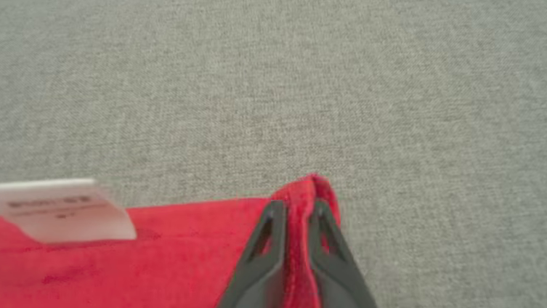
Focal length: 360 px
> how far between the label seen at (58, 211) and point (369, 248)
About 8.4 centimeters.
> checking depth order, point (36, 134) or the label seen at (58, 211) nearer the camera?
It looks like the label seen at (58, 211) is nearer.
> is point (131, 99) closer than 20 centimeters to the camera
Yes.
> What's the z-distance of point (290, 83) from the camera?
Close to 14.8 centimeters.
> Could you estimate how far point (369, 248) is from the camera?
10.5 centimeters or so.
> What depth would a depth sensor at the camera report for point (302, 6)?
It's about 18.1 centimeters away.
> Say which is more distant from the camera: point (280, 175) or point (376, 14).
I think point (376, 14).
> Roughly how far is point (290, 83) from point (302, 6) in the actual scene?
It's about 5.5 centimeters.
